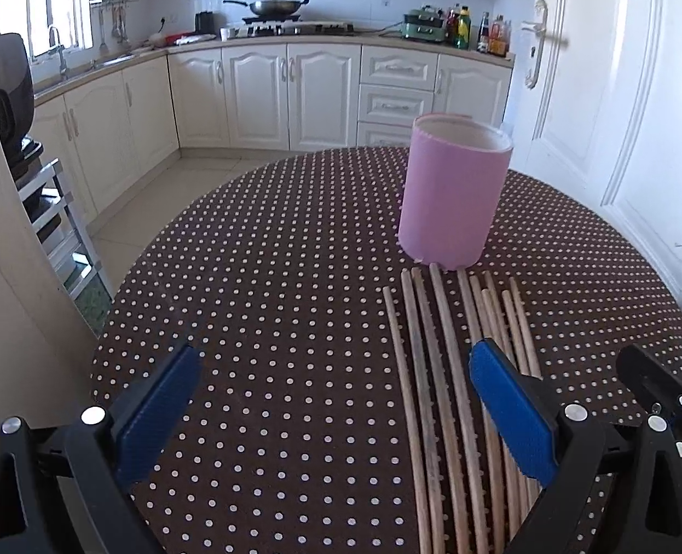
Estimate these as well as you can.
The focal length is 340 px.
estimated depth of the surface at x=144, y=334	21.2 cm
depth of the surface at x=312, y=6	165.9 cm
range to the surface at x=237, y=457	15.9 cm
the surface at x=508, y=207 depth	35.7 cm
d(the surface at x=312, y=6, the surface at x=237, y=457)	236.1 cm
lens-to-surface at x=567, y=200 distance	38.0 cm
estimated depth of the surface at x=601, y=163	46.6 cm
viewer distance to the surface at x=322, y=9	166.5 cm
